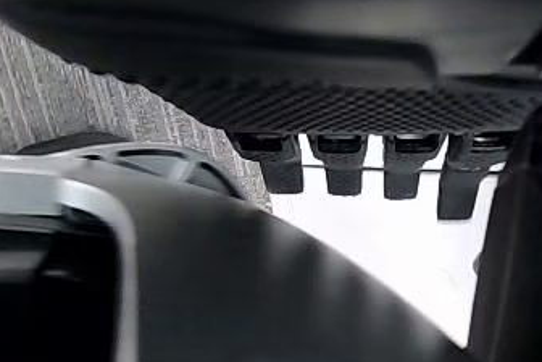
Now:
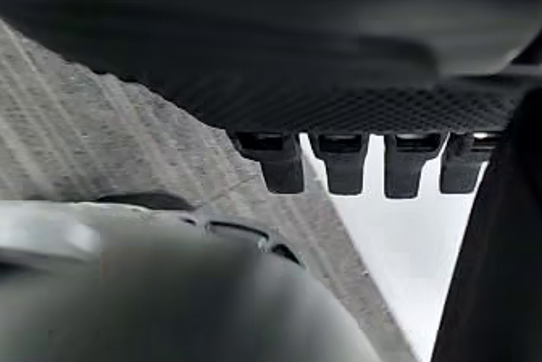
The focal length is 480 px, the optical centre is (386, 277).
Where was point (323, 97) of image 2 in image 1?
on the gripper
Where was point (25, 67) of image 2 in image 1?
out of view
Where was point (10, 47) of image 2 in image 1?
out of view
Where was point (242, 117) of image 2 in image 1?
on the gripper
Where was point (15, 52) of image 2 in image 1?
out of view
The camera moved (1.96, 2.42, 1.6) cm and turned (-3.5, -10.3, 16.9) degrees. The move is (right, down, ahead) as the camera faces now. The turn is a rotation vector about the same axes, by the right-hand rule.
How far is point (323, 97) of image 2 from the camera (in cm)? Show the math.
Same point in image 1: it moves with the camera, so can't triangulate
Depth ≈ 7.6 cm
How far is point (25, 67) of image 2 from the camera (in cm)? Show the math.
Same point in image 1: out of view, so can't triangulate
Depth ≈ 49.5 cm
